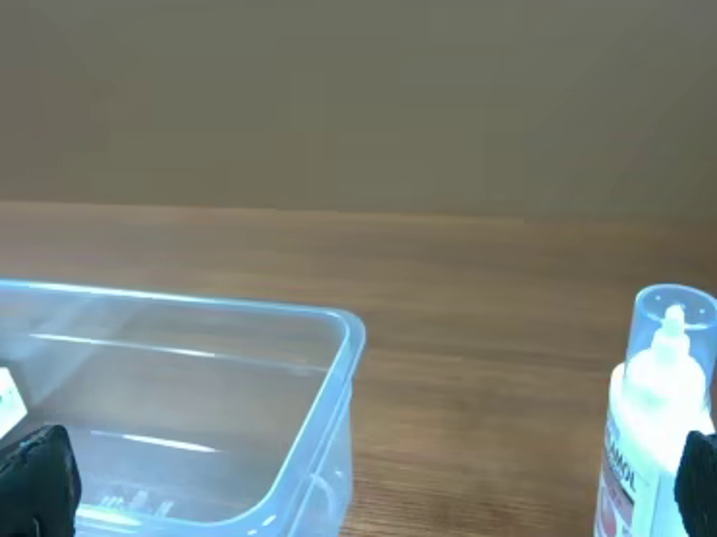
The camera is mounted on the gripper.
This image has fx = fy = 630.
> Which side of the bottle near column 663, row 375 is the box near column 196, row 385 on in the image, left or right?
left
> To get the bottle near column 663, row 375 over to the box near column 196, row 385, would it have to move closer to the camera or farther from the camera?
farther
